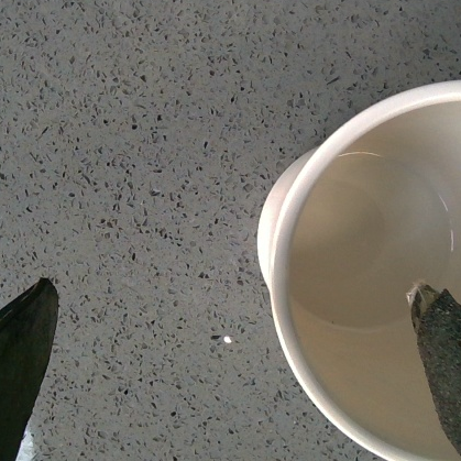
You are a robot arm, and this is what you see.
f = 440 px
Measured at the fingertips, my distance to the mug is 0.120m.
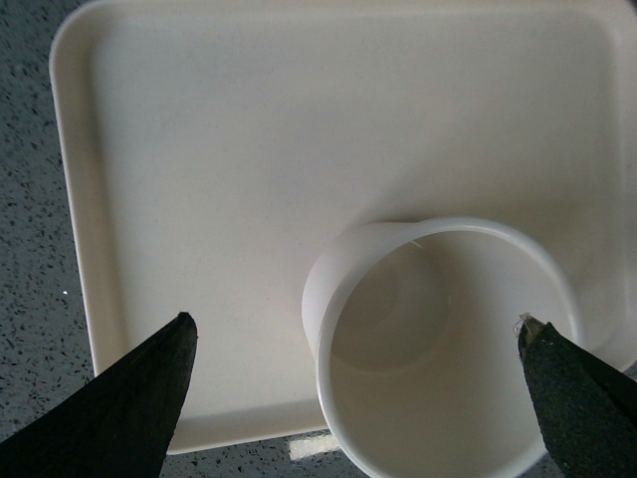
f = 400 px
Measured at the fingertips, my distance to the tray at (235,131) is 0.137m.
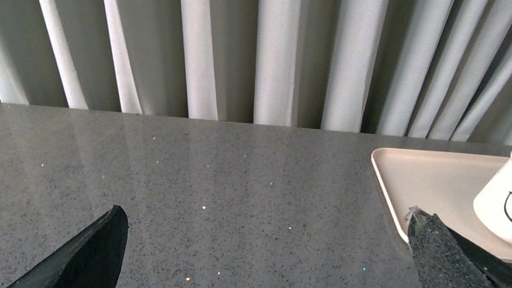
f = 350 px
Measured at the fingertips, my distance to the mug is 0.431m.
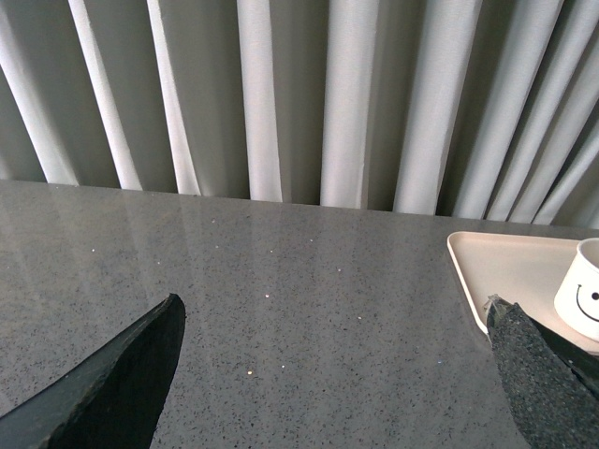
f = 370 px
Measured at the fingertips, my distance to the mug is 0.434m.
